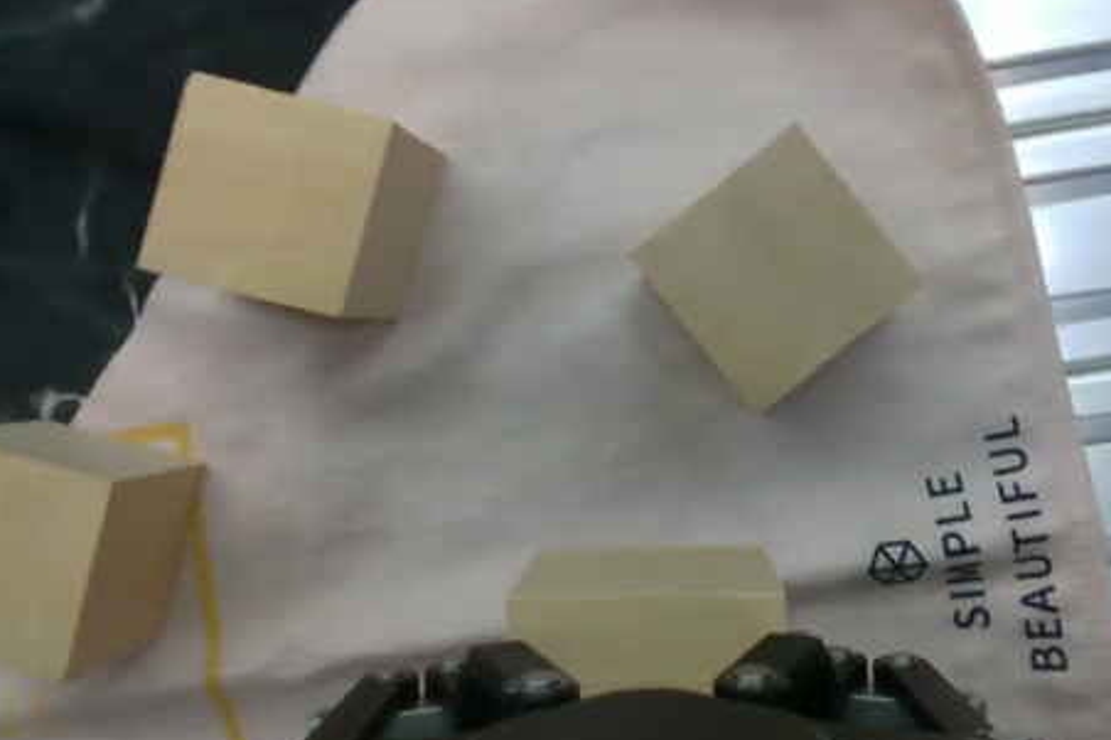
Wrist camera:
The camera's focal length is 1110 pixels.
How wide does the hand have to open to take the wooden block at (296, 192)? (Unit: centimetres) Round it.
Maybe 8 centimetres.
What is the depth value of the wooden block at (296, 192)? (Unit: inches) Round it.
12 inches or so.
